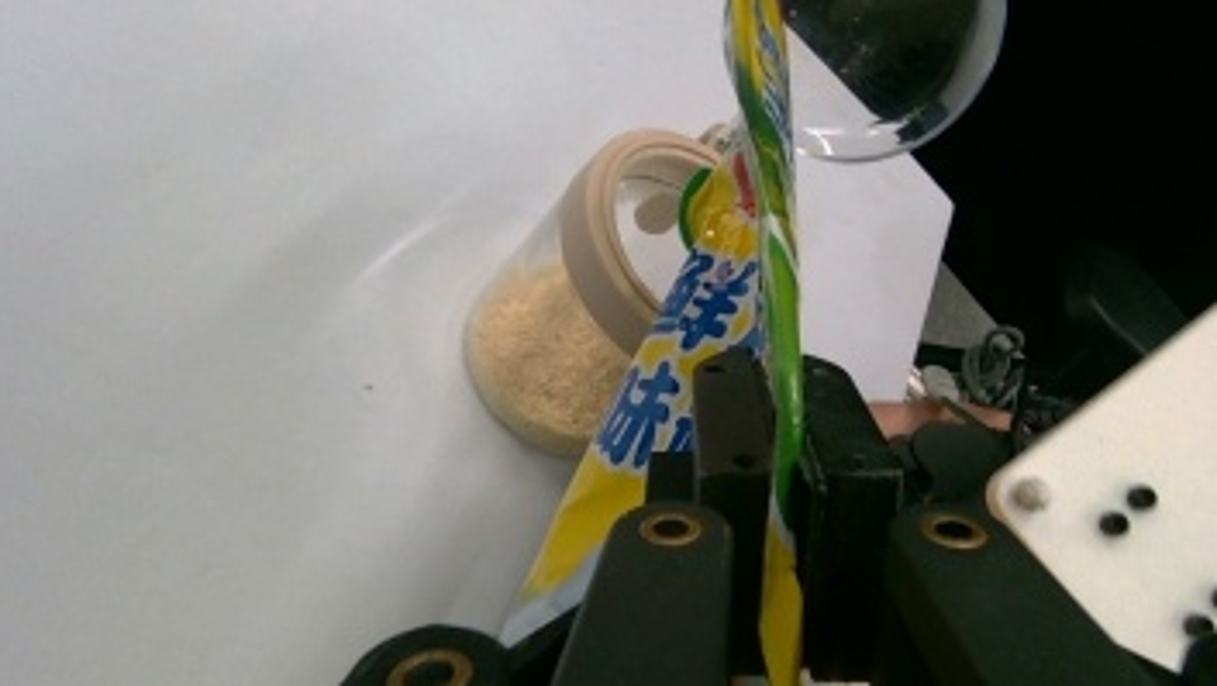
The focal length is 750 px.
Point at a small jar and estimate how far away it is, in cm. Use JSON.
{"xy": [563, 308], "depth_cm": 21.7}
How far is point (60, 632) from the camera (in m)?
0.182
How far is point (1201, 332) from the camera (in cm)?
13.2
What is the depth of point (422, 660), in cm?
6.1
